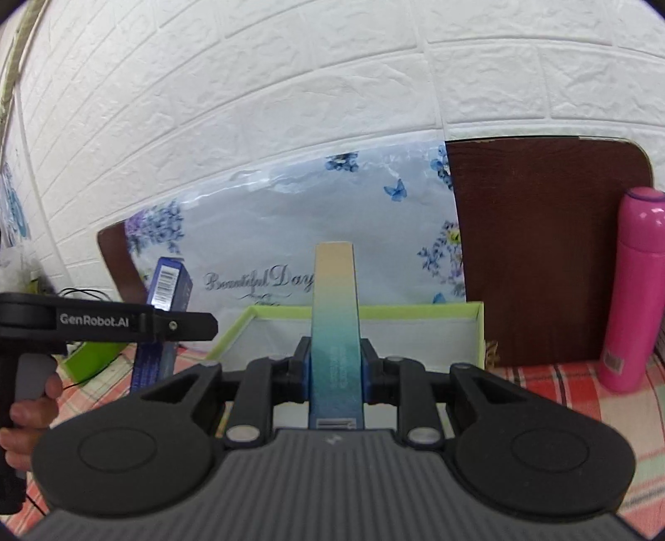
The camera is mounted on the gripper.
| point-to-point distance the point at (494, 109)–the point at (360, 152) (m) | 0.13 |
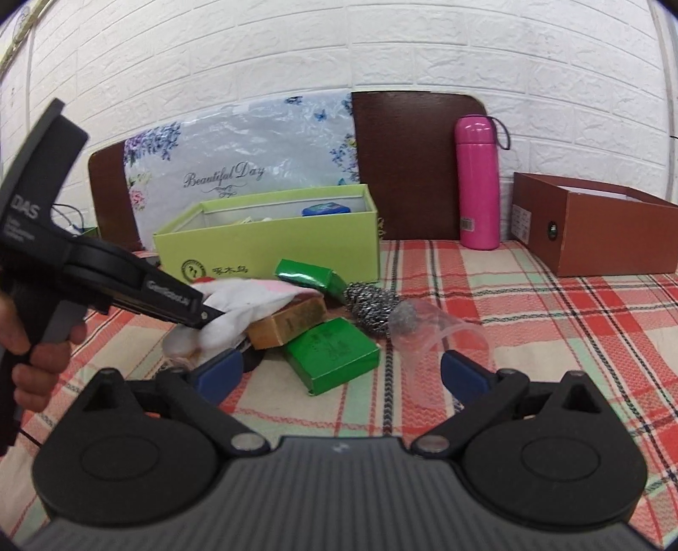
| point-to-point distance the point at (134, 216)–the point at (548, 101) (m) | 0.84 |
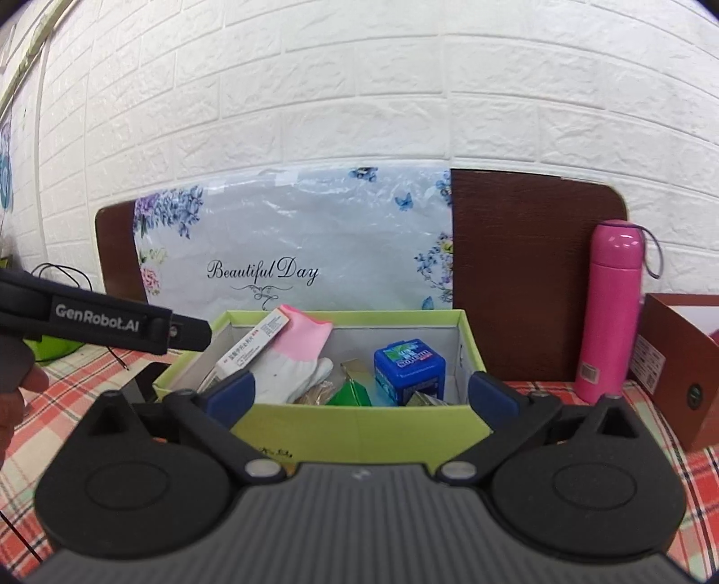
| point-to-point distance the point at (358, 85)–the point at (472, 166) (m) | 0.16 |
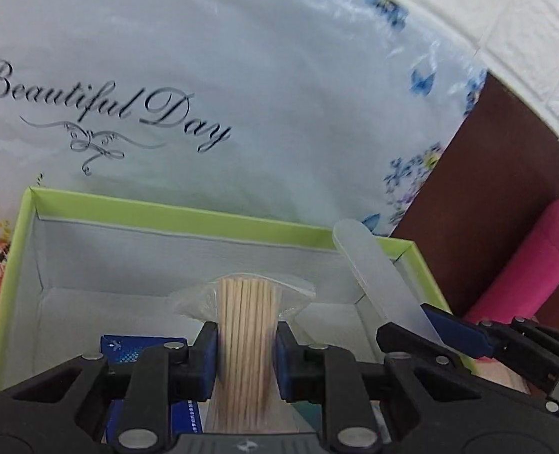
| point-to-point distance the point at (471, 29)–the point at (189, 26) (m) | 0.20 |
